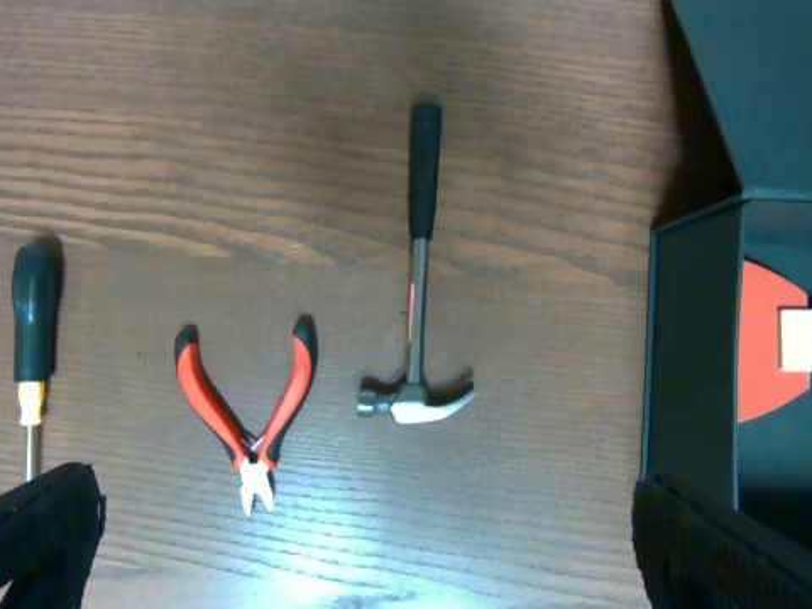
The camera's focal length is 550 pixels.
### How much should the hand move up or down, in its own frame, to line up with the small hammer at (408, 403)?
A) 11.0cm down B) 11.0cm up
A)

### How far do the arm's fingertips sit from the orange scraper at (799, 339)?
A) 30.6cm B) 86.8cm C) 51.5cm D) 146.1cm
A)

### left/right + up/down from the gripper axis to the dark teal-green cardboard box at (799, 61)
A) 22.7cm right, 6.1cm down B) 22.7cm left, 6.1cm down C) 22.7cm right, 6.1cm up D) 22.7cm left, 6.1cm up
C)

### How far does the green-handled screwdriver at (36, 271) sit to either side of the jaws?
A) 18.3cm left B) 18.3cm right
A)

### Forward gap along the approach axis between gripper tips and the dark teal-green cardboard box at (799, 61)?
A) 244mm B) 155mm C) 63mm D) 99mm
A)

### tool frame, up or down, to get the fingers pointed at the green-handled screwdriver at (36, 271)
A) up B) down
B)

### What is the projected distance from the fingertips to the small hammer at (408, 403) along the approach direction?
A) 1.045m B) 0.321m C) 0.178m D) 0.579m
C)

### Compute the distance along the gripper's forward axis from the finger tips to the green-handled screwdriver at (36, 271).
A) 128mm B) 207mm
B)

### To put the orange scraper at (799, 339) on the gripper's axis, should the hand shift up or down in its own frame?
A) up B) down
B)

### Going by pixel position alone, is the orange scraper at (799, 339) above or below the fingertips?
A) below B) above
B)

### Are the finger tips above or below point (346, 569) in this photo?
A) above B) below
A)

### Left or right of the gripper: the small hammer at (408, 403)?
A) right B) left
A)

